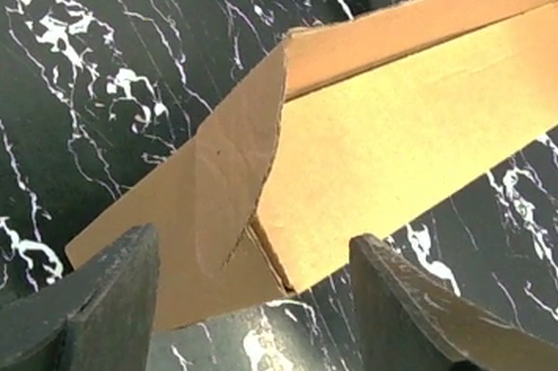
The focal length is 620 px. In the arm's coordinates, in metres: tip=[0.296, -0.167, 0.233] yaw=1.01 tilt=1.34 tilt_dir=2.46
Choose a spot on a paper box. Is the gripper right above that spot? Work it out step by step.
Paper box: at (379, 112)
Going straight down, the gripper lands at: (62, 359)
Error right in the image ≈ 0.072 m
Error up in the image ≈ 0.077 m
Image right, in the arm's axes = (cos(yaw), sin(yaw)) = (cos(1.01), sin(1.01)) = (0.532, 0.847)
Image up, in the arm's axes = (-sin(yaw), cos(yaw)) = (-0.847, 0.532)
Move = error right · image right + error up · image up = 0.072 · (0.532, 0.847) + 0.077 · (-0.847, 0.532) = (-0.027, 0.102) m
Target = tip + move = (0.296, -0.167) + (-0.027, 0.102) = (0.269, -0.065) m
Length of the move = √((-0.027)² + 0.102²) = 0.106 m
Lined up (within 0.02 m)? 0.106 ≥ 0.02, so no
